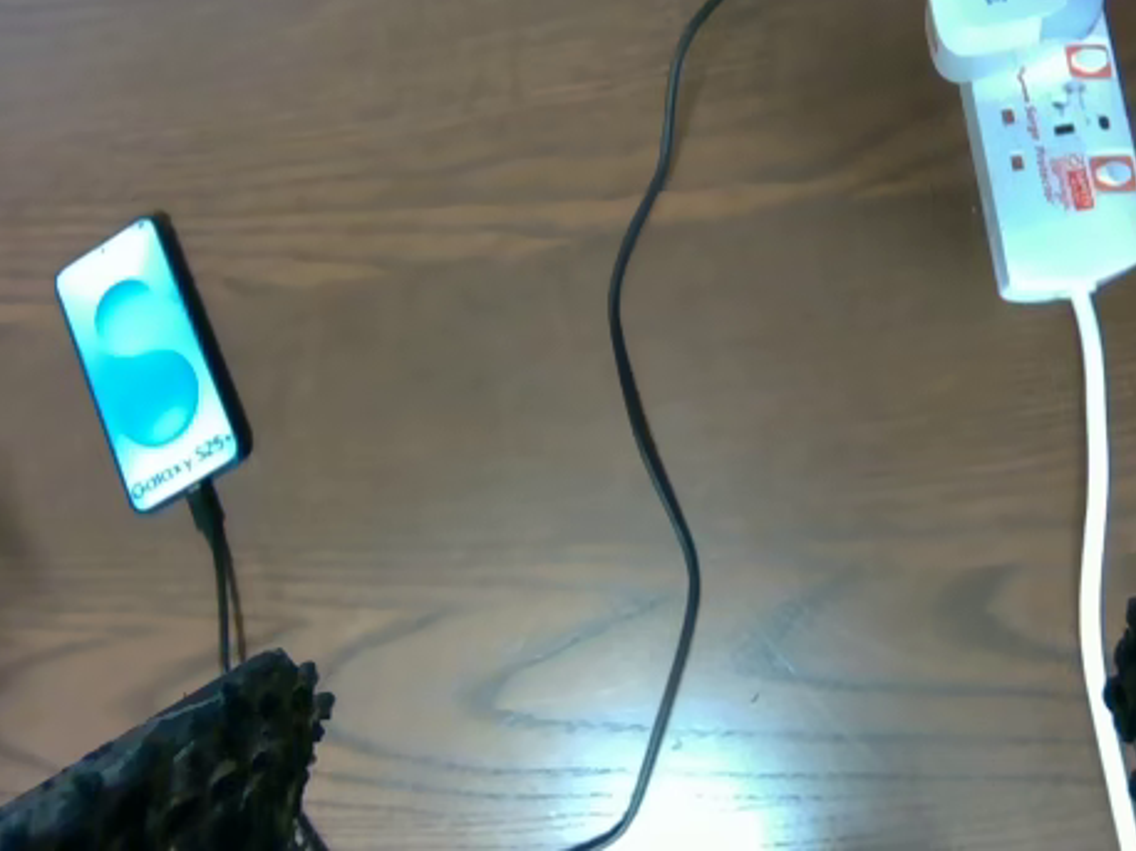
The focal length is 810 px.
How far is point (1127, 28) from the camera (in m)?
0.381
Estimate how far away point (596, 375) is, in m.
0.404
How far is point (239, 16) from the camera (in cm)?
47.2
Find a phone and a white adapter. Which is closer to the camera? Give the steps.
Phone: at (147, 346), depth ~ 44.3 cm
White adapter: at (1018, 28), depth ~ 33.3 cm
Compare the depths: 33.3 < 44.3
Closer to the camera: white adapter
